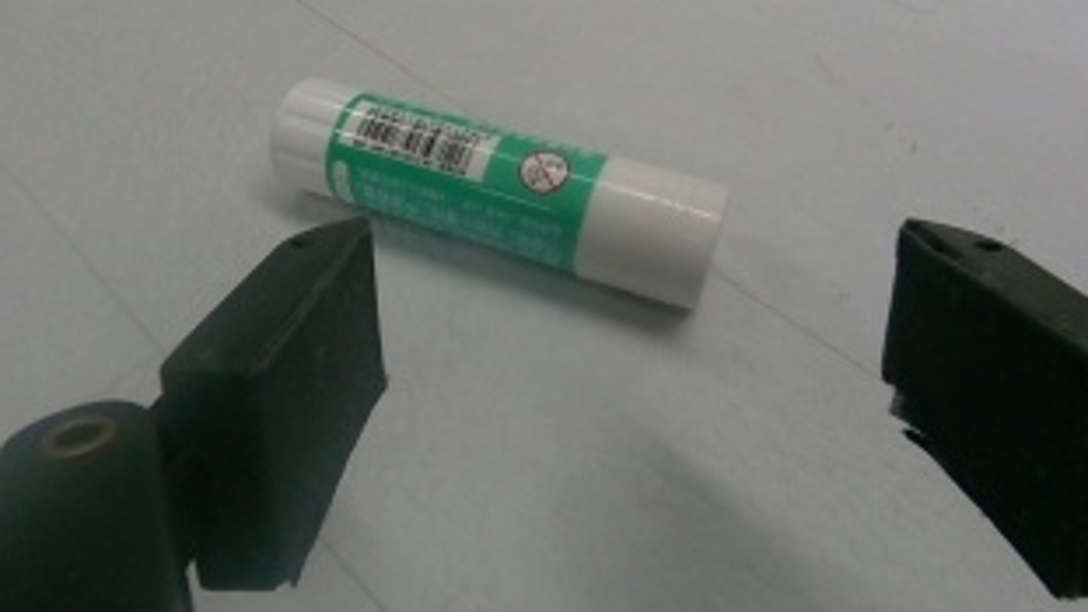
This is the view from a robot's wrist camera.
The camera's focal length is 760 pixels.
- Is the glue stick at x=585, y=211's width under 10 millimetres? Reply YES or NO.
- NO.
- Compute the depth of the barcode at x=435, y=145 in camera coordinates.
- It's about 157 millimetres away.
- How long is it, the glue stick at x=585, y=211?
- I'd say 95 millimetres.
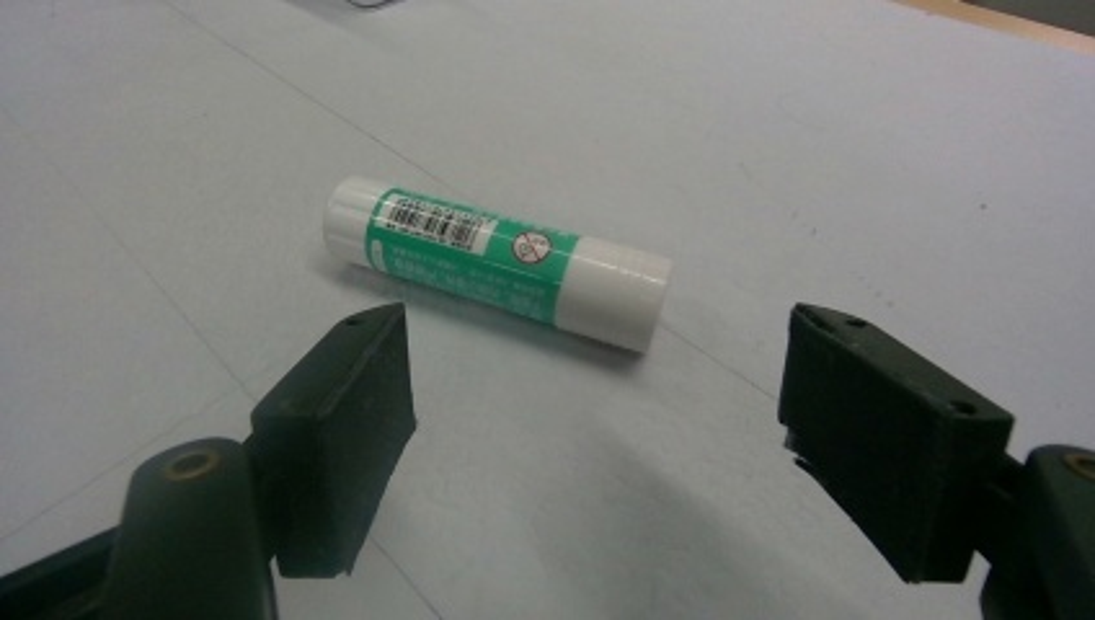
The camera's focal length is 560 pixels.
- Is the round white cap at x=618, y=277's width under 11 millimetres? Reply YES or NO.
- NO.
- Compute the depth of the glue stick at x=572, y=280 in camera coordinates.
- It's about 144 millimetres away.
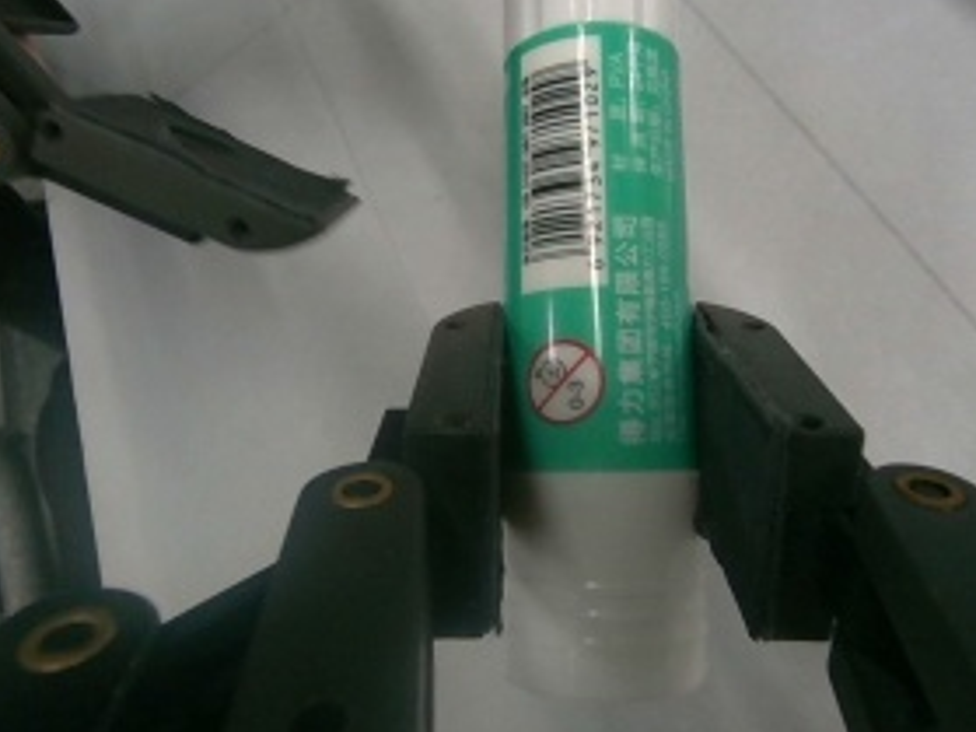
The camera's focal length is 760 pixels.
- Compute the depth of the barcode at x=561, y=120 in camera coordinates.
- It's about 83 millimetres away.
